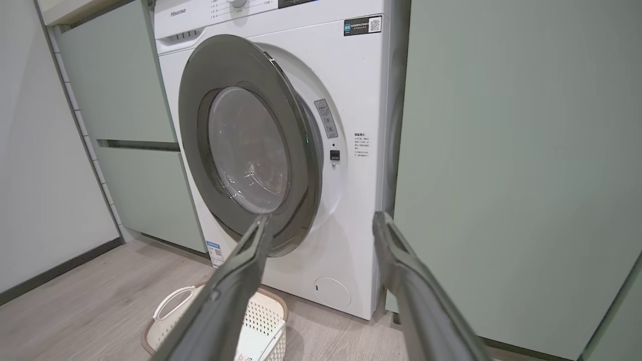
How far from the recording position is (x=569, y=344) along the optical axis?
1.542ft

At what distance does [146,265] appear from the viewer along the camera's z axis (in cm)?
99.2

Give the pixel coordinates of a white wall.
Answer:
(35,151)

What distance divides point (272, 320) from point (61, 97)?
1.163 metres

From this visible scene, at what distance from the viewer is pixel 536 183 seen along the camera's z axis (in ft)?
1.309

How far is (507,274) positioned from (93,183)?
1496 mm

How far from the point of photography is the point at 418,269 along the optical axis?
0.074 m

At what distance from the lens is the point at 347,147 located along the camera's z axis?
1.665ft

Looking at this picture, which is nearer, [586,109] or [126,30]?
[586,109]

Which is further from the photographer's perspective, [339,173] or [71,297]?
[71,297]

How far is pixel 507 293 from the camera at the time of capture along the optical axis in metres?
0.485

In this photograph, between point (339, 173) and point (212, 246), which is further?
point (212, 246)

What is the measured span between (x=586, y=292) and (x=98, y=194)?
5.344 feet

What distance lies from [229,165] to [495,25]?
2.151ft

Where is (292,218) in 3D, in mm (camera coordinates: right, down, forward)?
(-63, 83, 546)

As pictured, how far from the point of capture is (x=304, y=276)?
70.6 cm

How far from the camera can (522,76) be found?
0.358 metres

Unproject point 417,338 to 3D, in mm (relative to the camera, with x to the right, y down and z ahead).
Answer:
(24, 39, 60)
